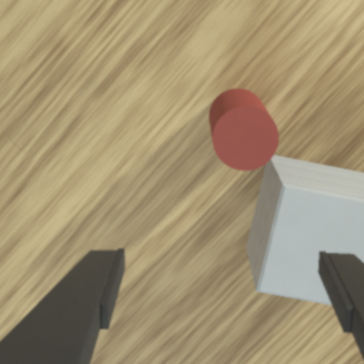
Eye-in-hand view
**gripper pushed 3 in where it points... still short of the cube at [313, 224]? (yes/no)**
Yes

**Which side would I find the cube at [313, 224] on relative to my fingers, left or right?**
right

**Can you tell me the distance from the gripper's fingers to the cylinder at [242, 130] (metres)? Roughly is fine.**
0.11

